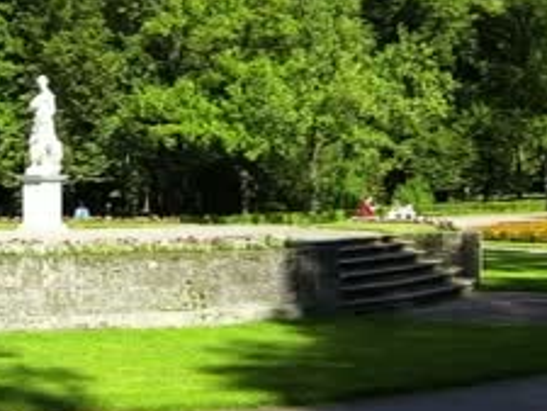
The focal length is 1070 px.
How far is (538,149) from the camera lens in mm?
65875

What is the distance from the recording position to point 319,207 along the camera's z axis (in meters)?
54.1

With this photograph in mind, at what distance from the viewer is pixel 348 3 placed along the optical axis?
2181 inches

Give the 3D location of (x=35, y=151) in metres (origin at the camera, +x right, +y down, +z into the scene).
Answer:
(-6.12, -1.38, 27.98)

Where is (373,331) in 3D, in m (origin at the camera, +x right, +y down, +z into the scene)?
(1.59, 2.00, 16.89)

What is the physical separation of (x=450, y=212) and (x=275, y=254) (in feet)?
137

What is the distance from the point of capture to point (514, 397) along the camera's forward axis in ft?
38.7

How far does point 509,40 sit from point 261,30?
19.7 m

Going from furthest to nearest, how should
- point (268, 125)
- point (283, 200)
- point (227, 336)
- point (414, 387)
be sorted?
point (283, 200) → point (268, 125) → point (227, 336) → point (414, 387)

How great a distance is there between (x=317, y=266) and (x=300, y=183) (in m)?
37.1

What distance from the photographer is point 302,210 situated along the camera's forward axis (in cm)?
5535

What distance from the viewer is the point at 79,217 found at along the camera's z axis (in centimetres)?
4572

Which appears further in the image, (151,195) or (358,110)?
(151,195)

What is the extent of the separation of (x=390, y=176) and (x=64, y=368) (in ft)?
168

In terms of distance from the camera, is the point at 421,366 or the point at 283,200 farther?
the point at 283,200

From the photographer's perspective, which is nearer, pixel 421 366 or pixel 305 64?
pixel 421 366

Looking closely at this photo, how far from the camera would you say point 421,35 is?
196ft

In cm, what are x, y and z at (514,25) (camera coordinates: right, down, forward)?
(1426, -1066, 6252)

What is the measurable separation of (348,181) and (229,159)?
247 inches

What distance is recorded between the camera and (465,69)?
64937mm

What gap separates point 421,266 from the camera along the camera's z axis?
2230cm

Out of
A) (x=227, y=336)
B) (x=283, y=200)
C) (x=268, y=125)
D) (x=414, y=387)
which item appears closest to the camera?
(x=414, y=387)

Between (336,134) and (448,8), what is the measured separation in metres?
13.3
